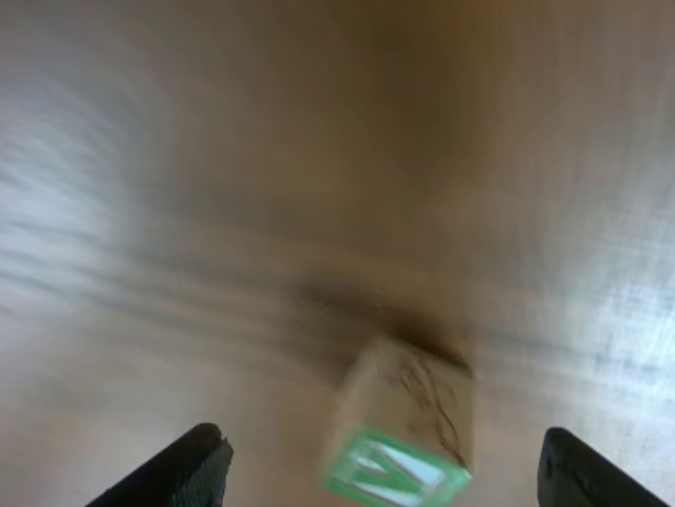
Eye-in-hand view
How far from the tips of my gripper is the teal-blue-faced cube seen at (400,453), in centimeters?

4 centimeters

